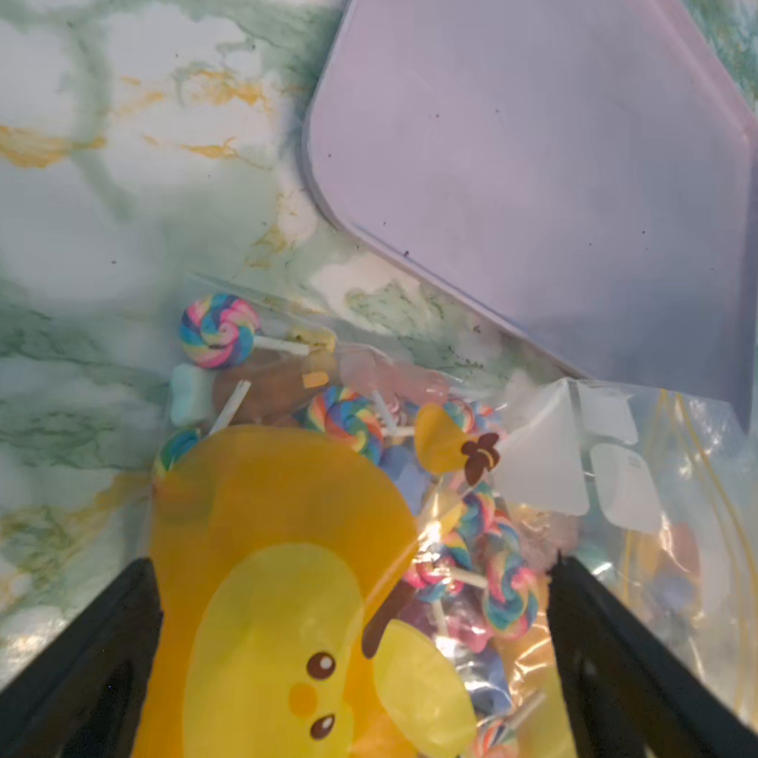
Looking at the picture, what's the actual width of one of the candies? -> 2.6 centimeters.
Which sits further from the lens, the empty lilac tray or the candies? -> The empty lilac tray.
